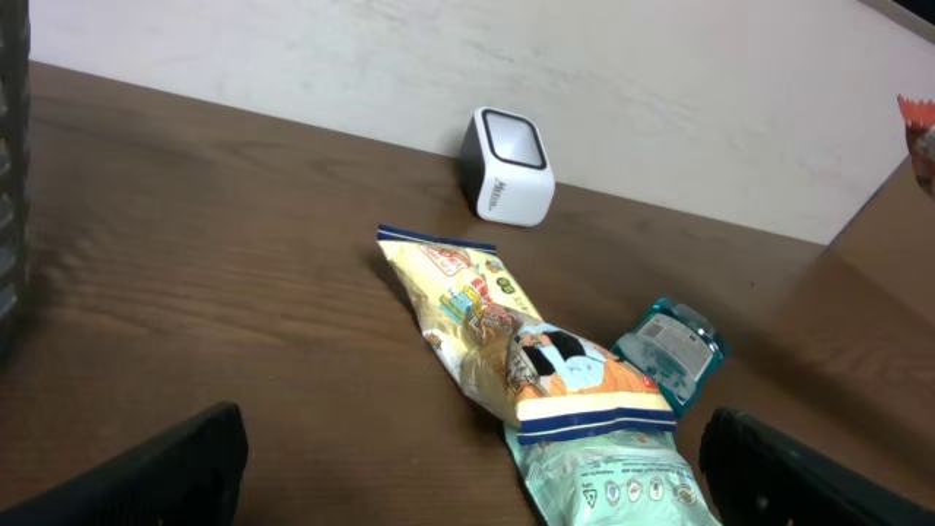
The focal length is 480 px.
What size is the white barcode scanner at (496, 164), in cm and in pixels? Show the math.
True size ≈ 10.8 cm
Edges: (462, 158), (553, 176)
Apparent size = √((553 − 462)² + (176 − 158)²) = 93 px
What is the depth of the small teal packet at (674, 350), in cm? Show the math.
True size ≈ 6.5 cm
Edges: (643, 319), (704, 380)
Apparent size = √((704 − 643)² + (380 − 319)²) = 86 px
Depth = focal length × true size ÷ apparent size = 480 × 6.5 ÷ 86 = 36.3 cm
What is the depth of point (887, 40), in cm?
69.1
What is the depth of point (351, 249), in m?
0.396
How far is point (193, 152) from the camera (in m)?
0.427
